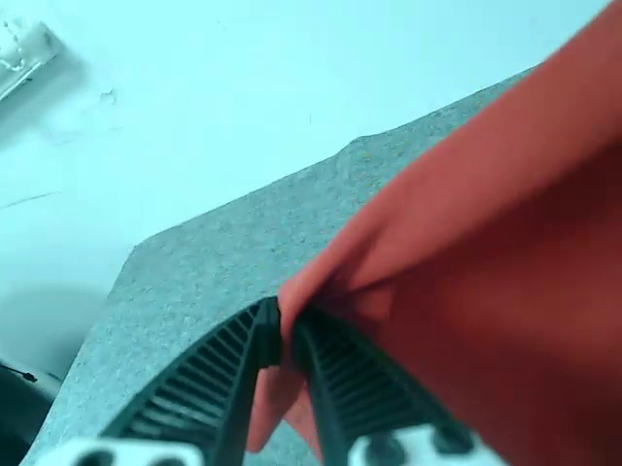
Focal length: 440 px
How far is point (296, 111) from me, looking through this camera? 45.7 centimeters.
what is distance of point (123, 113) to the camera 48.8 centimeters.
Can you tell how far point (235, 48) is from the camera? 42.0 centimeters.
